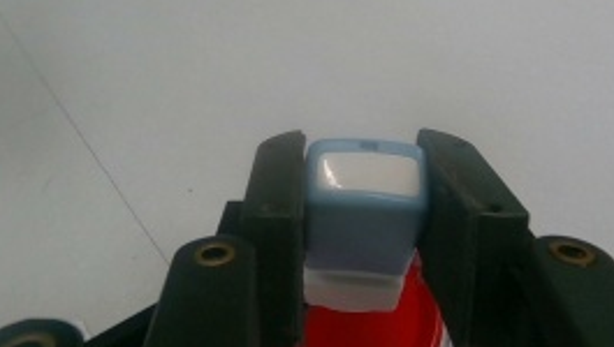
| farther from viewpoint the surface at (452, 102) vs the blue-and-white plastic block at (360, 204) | the surface at (452, 102) |
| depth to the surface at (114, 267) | 18 centimetres |
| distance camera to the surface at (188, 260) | 7 centimetres |
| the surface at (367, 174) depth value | 9 centimetres |
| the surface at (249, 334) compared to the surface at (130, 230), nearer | the surface at (249, 334) |
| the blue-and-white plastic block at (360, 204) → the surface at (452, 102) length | 15 centimetres |
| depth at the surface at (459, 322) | 8 centimetres |
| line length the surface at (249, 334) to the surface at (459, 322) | 4 centimetres |
